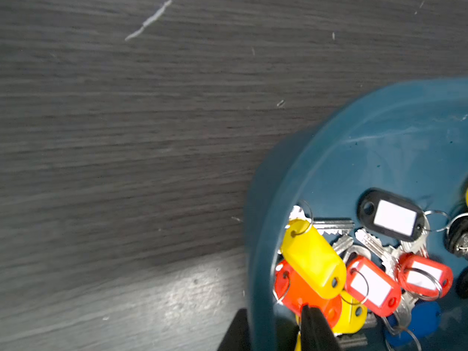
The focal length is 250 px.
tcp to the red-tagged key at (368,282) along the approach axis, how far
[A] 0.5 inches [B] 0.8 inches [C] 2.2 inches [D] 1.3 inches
D
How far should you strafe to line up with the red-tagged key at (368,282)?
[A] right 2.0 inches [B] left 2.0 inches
A
